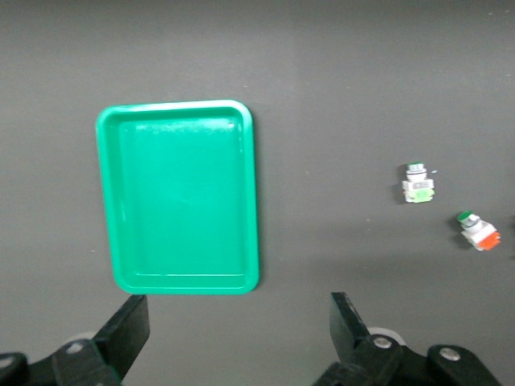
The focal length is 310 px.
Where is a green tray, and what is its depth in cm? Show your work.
Location: (178, 160)
Opposite edges: (173, 103), (181, 293)
Span in pixels = √((181 - 173)² + (293 - 103)²) = 190 px
Physical span ≈ 33.2 cm
Distance from the camera = focal length · physical span / span in pixels = 310 · 33.2 / 190 = 54.2 cm
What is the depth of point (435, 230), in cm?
52.7
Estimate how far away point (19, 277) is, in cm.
61.3
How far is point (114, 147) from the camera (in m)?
0.541
